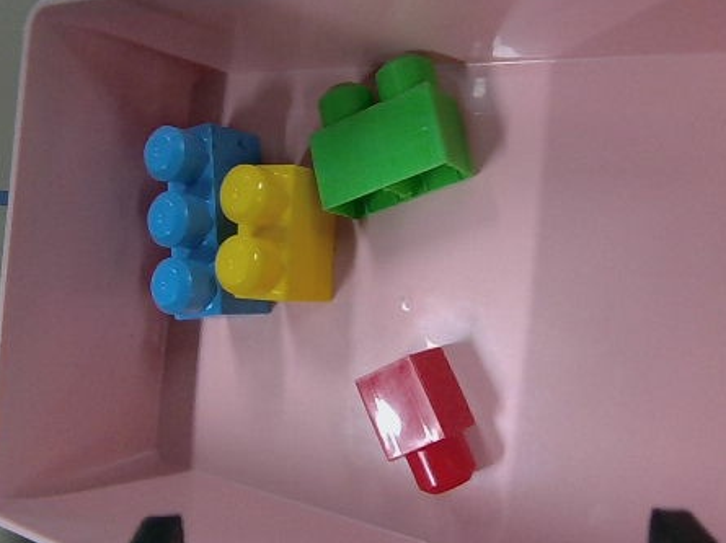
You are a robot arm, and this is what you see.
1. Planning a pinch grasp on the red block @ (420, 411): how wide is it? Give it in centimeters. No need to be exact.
4 cm.
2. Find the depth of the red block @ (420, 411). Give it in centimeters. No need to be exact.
32 cm.
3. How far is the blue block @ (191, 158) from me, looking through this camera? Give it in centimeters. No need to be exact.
36 cm.
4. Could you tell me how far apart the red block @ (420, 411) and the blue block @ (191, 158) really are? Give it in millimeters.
157 mm.
